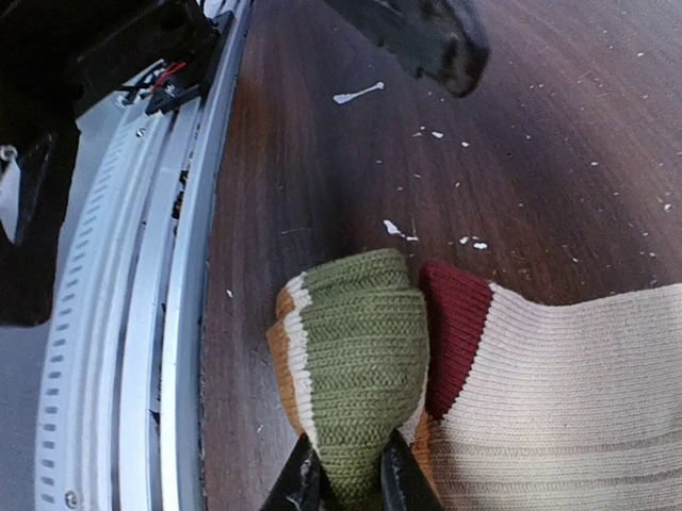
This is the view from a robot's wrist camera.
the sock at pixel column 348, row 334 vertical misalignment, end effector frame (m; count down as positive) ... -0.037
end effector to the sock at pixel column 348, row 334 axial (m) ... 0.005
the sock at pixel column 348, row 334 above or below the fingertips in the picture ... above
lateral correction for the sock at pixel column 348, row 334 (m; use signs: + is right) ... -0.001
